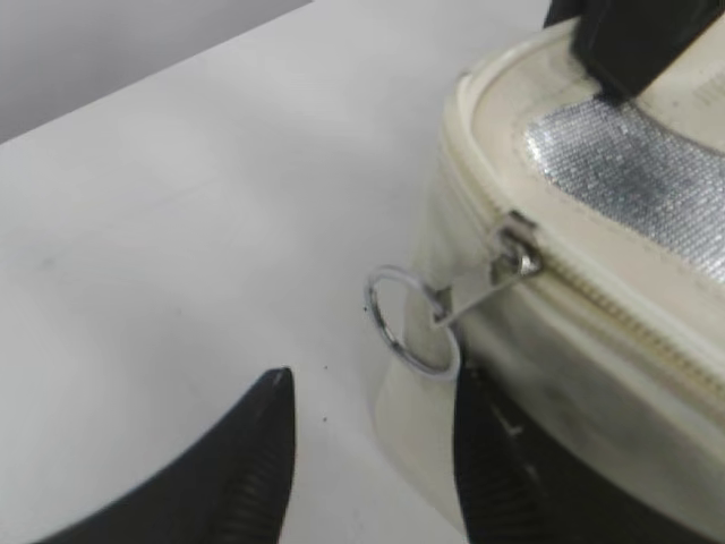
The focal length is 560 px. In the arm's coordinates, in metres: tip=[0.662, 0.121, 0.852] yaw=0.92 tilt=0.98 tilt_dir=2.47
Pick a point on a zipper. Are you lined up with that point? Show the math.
Zipper: pixel (612, 307)
Where the gripper would land if it went straight down: (360, 510)
Offset right in the image ~ 0.036 m
Offset up in the image ~ 0.004 m
Image right, in the arm's axes = (cos(yaw), sin(yaw)) = (cos(0.92), sin(0.92)) = (0.606, 0.796)
Image up, in the arm's axes = (-sin(yaw), cos(yaw)) = (-0.796, 0.606)
Move = offset right * image right + offset up * image up = 0.036 * (0.606, 0.796) + 0.004 * (-0.796, 0.606) = (0.019, 0.031) m
New position = tip + move = (0.662, 0.121) + (0.019, 0.031) = (0.681, 0.152) m
Distance to move = sqrt(0.019**2 + 0.031**2) = 0.036 m
Lined up (within 0.02 m)? 0.036 >= 0.02, so no
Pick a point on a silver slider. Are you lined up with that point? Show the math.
Silver slider: pixel (515, 255)
Where the gripper would land if it went straight down: (360, 510)
Offset right in the image ~ 0.022 m
Offset up in the image ~ 0.016 m
Image right, in the arm's axes = (cos(yaw), sin(yaw)) = (cos(0.92), sin(0.92)) = (0.606, 0.796)
Image up, in the arm's axes = (-sin(yaw), cos(yaw)) = (-0.796, 0.606)
Move = offset right * image right + offset up * image up = 0.022 * (0.606, 0.796) + 0.016 * (-0.796, 0.606) = (0.001, 0.027) m
New position = tip + move = (0.662, 0.121) + (0.001, 0.027) = (0.663, 0.148) m
Distance to move = sqrt(0.001**2 + 0.027**2) = 0.027 m
Lined up (within 0.02 m)? 0.027 >= 0.02, so no
